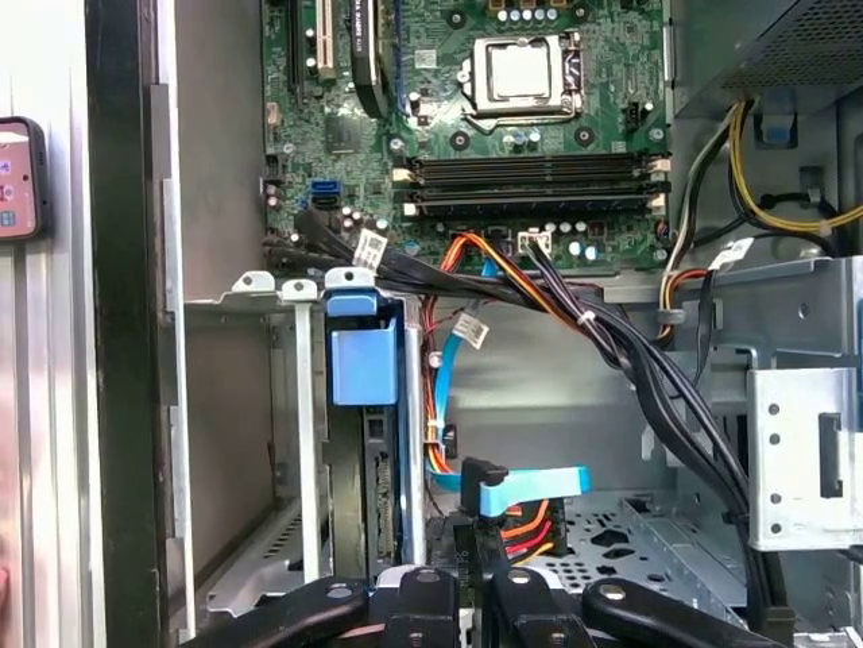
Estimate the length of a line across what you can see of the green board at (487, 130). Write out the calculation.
Actual size ≈ 24.4 cm
Edges: (266, 130), (665, 130)
Apparent size = 665 - 266 = 399 px
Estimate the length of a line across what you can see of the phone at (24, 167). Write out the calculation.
Actual size ≈ 7.7 cm
Edges: (24, 118), (24, 238)
Apparent size = 238 - 118 = 120 px
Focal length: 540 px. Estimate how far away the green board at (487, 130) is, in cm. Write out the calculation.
Distance from the camera = focal length * actual size / apparent size = 540 * 24.4 / 399 = 33.0 cm
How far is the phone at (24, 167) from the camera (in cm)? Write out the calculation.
Distance from the camera = focal length * actual size / apparent size = 540 * 7.7 / 120 = 34.6 cm
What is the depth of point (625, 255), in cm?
32.4
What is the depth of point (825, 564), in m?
0.193
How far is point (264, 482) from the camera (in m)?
0.316
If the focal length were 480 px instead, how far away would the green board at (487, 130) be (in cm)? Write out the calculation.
Distance from the camera = focal length * actual size / apparent size = 480 * 24.4 / 399 = 29.4 cm
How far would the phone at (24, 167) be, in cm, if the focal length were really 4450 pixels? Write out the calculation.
Distance from the camera = focal length * actual size / apparent size = 4450 * 7.7 / 120 = 285.5 cm
